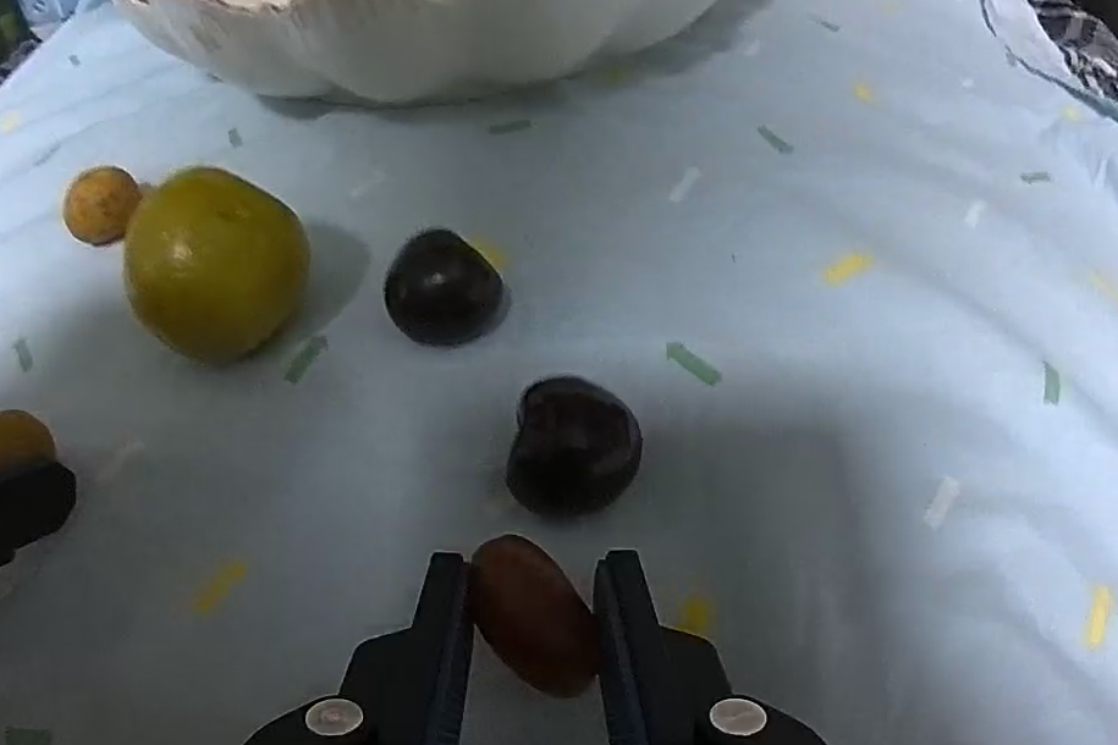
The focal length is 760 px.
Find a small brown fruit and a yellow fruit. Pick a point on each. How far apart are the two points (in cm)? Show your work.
Small brown fruit: at (524, 607), depth ≈ 11.2 cm
Yellow fruit: at (213, 254), depth ≈ 15.9 cm
Difference in the image plane ≈ 9.5 cm
Depth difference = 15.9 − 11.2 = 4.7 cm
Straight-line distance = √(difference in the image plane² + depth difference²) = √(9.5² + 4.7²) = 10.6 cm
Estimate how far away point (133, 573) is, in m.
0.145
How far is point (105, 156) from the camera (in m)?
0.251
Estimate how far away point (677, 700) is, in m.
0.078
